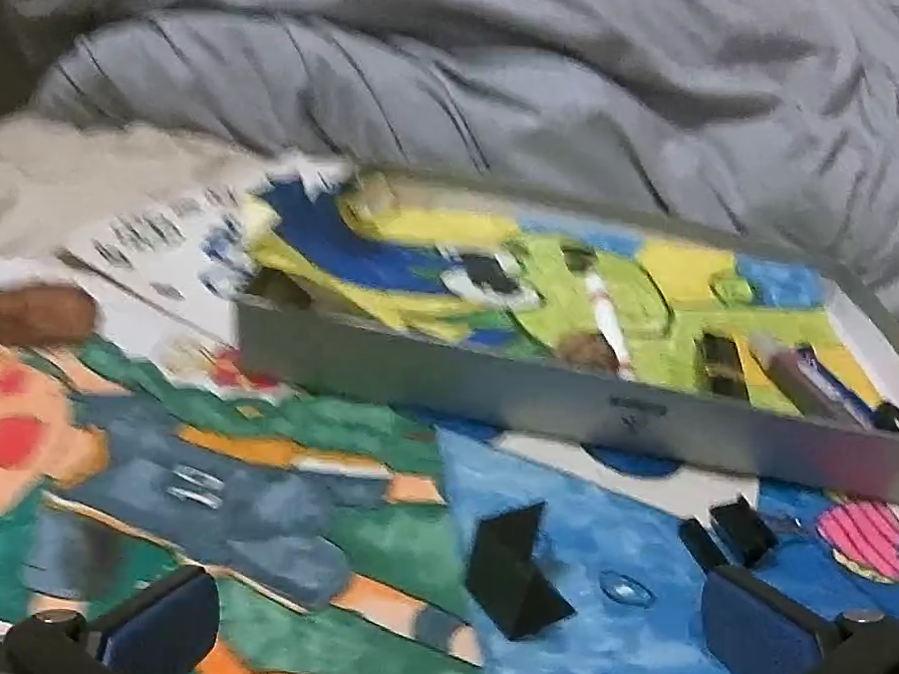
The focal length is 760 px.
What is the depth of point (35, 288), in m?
0.33
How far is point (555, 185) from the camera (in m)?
0.51
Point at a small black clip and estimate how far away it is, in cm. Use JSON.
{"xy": [743, 534], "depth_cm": 25.7}
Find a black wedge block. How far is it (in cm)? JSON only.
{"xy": [515, 576], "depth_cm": 21.1}
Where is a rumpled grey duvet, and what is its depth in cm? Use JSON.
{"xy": [553, 32], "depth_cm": 52.0}
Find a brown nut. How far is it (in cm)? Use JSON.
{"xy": [41, 313], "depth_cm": 31.4}
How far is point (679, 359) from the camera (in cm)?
38.6
